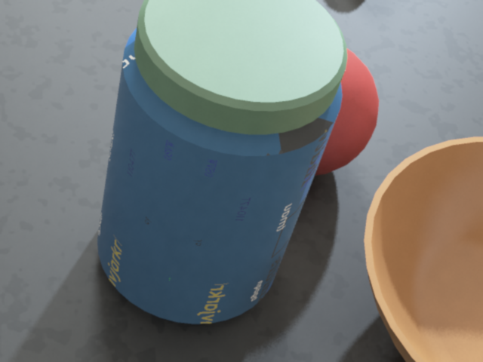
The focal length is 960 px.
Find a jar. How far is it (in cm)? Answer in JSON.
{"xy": [215, 150], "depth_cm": 31.5}
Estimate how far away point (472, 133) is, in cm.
51.2
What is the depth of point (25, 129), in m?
0.451
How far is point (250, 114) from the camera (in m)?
0.306
